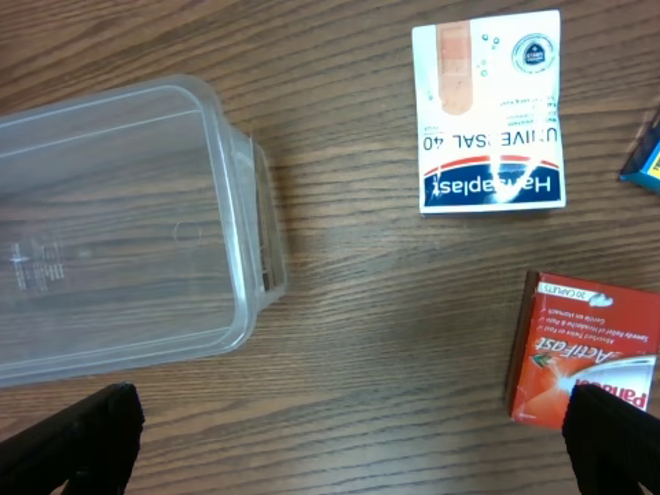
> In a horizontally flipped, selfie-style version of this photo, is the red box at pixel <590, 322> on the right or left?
Left.
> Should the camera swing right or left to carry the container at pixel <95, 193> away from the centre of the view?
Right.
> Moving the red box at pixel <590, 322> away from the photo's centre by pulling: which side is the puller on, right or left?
Right.
